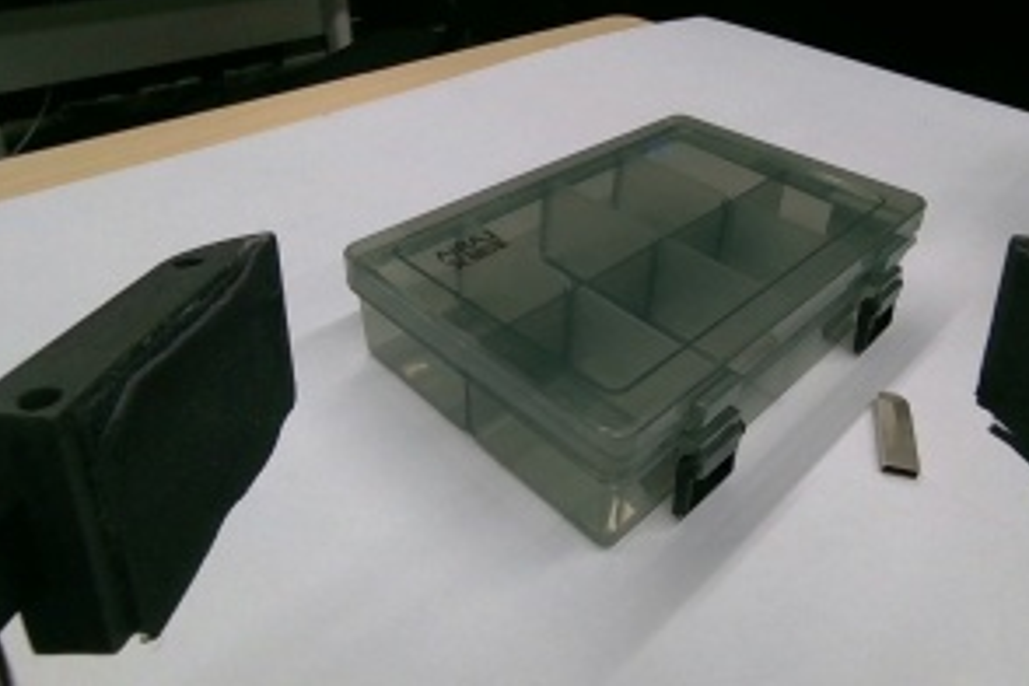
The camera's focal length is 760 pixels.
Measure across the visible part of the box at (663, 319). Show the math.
Actual size ≈ 20.3 cm
Edges: (440, 409), (918, 218)
Size in the image = √((918 − 440)² + (409 − 218)²) = 515 px
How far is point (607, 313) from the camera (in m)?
0.253
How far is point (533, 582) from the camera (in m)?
0.218
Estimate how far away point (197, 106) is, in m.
1.931
